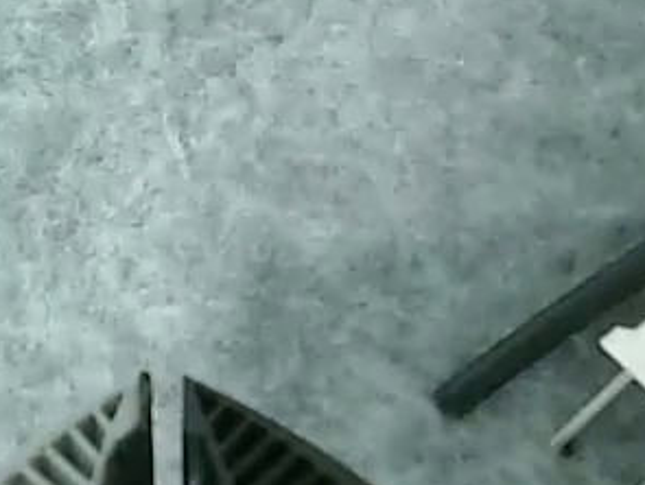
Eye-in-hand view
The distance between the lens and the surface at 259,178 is 0.16 m.
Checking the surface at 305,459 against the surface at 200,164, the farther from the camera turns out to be the surface at 200,164.
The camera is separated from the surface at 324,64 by 0.16 m.
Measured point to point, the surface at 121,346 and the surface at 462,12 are 0.07 m apart.
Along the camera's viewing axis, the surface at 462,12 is 0.15 m out.
